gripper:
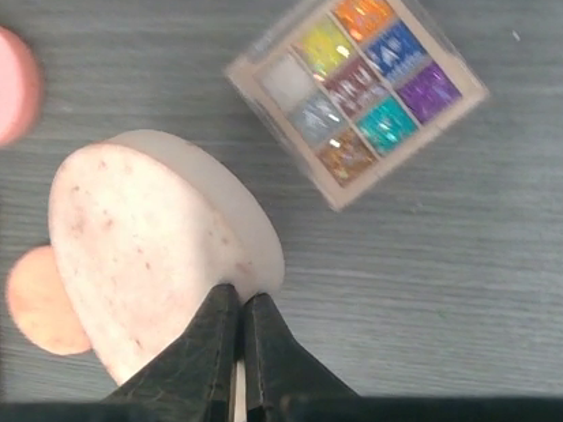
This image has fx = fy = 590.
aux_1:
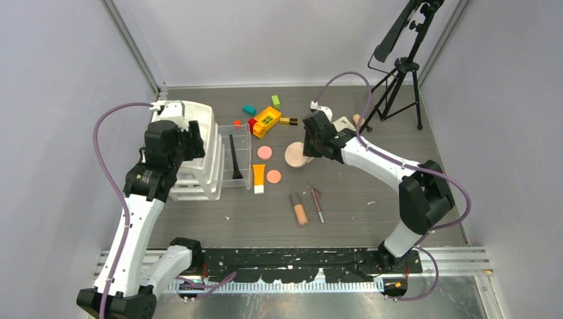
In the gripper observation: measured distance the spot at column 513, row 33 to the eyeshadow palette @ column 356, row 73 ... 0.058 m
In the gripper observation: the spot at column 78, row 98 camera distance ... 0.257 m
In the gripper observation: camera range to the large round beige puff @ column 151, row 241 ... 0.150 m
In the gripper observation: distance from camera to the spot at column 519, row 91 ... 0.224 m
